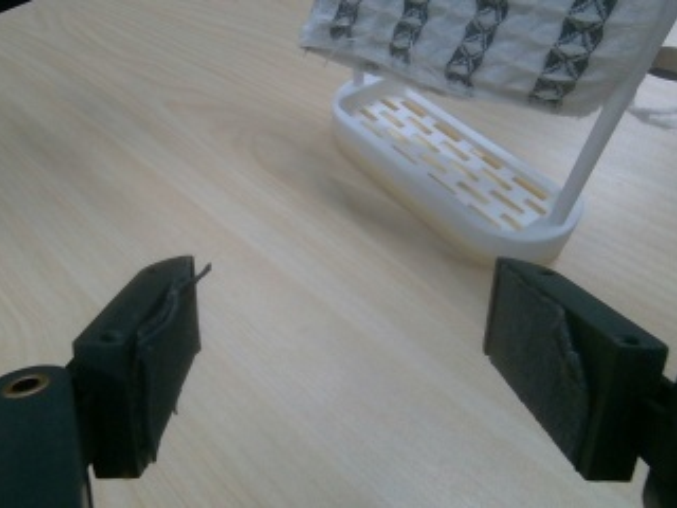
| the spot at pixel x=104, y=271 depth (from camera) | 24.3 centimeters |
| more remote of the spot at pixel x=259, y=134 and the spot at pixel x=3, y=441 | the spot at pixel x=259, y=134 |
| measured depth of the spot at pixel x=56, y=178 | 29.0 centimeters |
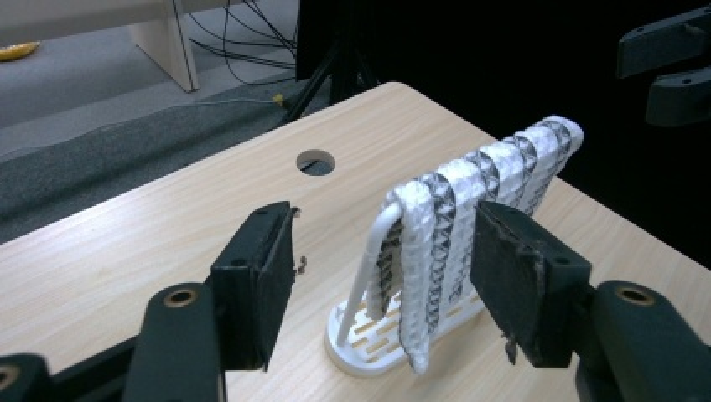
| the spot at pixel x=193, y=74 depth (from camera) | 156.9 centimeters |
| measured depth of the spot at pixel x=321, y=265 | 36.0 centimeters |
